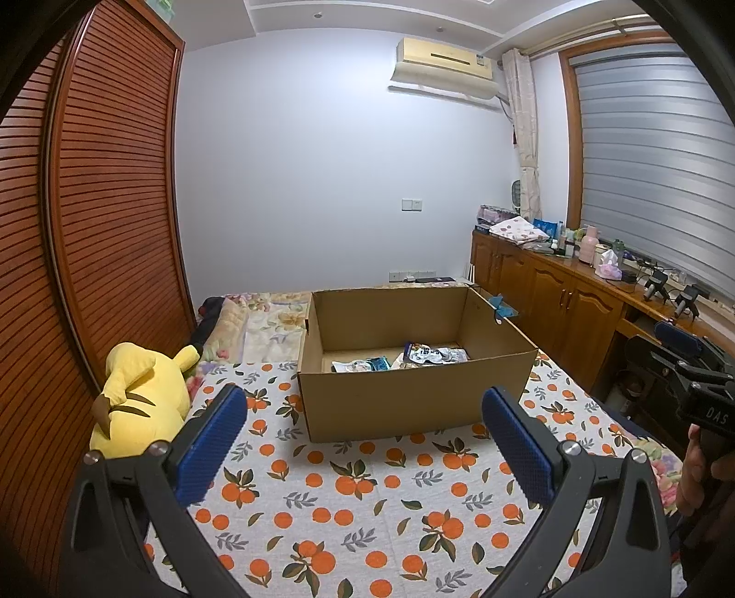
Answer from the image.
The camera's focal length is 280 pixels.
- Give me the range from the camera to pixel 307,265. Measure in m. Roughly is fine.
- 2.2m
- If you measured straight from pixel 273,131 to the orange-print bedspread located at 349,501 with a ruler, what would you get? Measure in m. Roughly is fine.
- 2.2m
- Checking: how far is pixel 381,329 from my camera right now? Measure in m. Roughly is fine.
- 0.5m
